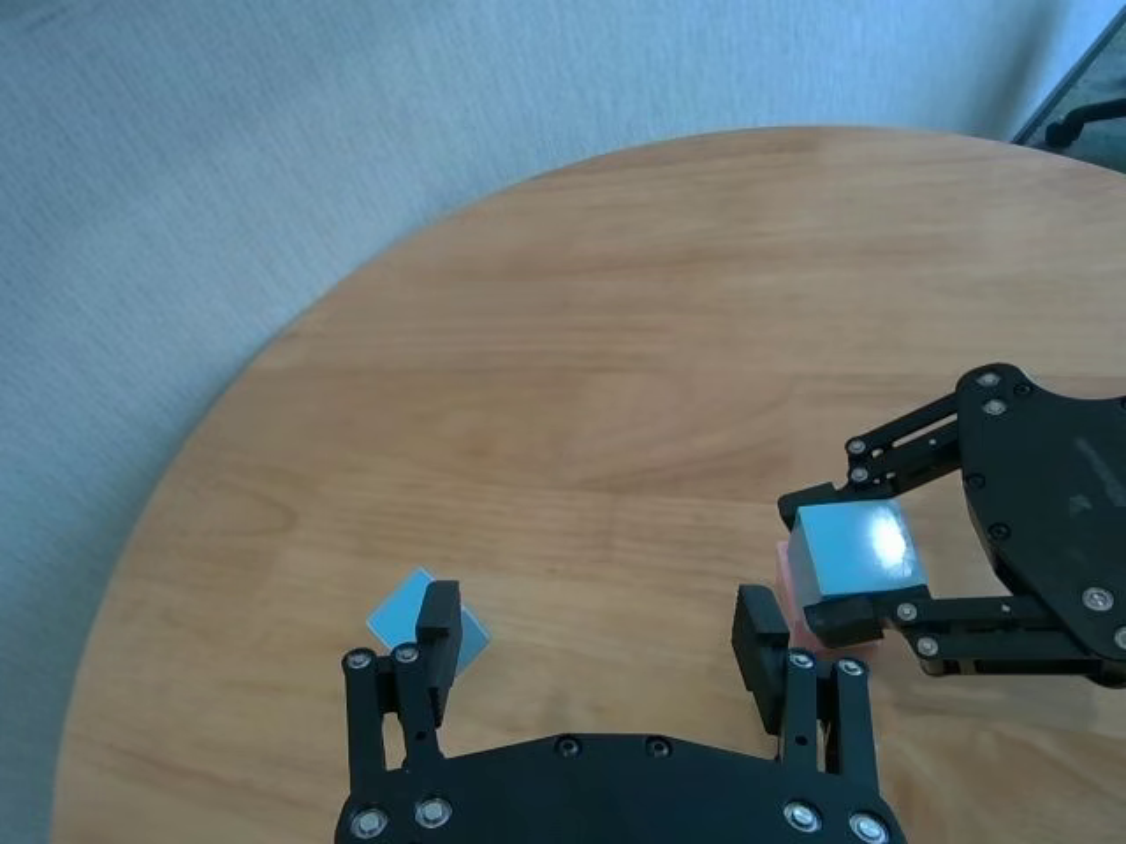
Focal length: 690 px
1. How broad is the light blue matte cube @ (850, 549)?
3.6 cm or so.
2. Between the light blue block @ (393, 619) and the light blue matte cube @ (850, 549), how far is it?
Around 16.9 cm.
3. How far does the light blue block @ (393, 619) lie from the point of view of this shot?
It's 27.0 cm away.
